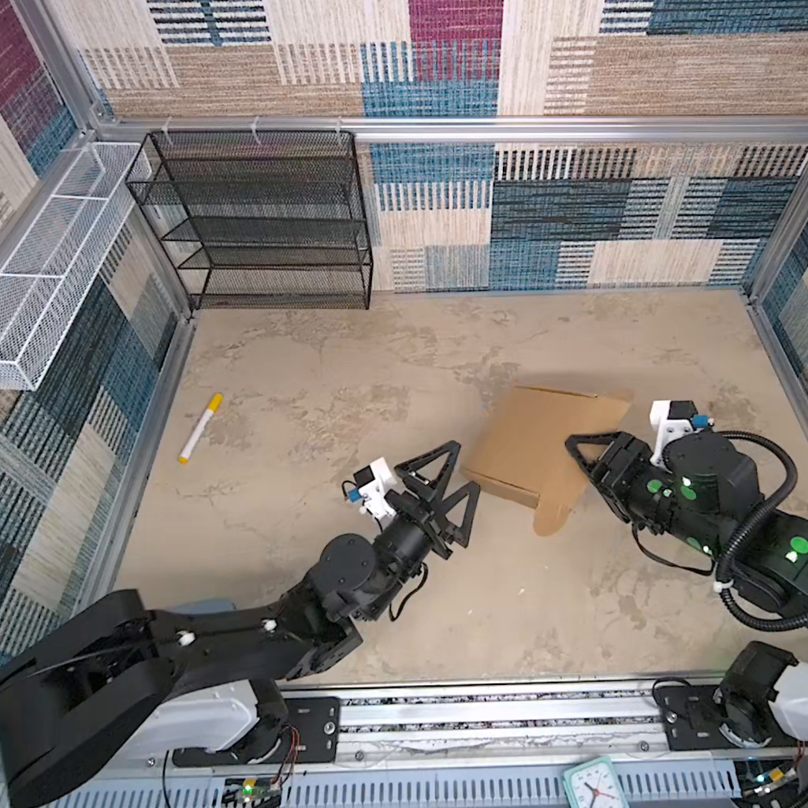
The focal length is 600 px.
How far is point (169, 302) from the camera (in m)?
1.218
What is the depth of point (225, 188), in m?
1.063
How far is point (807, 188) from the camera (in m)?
1.070
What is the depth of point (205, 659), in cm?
48.7
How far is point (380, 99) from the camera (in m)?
0.951
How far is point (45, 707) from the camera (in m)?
0.431
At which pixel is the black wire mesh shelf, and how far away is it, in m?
(251, 218), 1.126 m
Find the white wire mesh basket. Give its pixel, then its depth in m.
(15, 332), 0.718 m
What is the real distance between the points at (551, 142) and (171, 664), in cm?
92.0
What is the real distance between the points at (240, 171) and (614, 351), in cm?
75.9
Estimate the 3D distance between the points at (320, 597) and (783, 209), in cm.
107.4
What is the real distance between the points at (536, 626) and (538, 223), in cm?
71.6
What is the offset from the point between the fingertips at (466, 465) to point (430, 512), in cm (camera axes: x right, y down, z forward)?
-4.1, 3.6, -8.6
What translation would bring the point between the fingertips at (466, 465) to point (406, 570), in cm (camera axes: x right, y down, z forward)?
-6.9, 10.2, -7.8
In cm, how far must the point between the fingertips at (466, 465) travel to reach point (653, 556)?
23.8
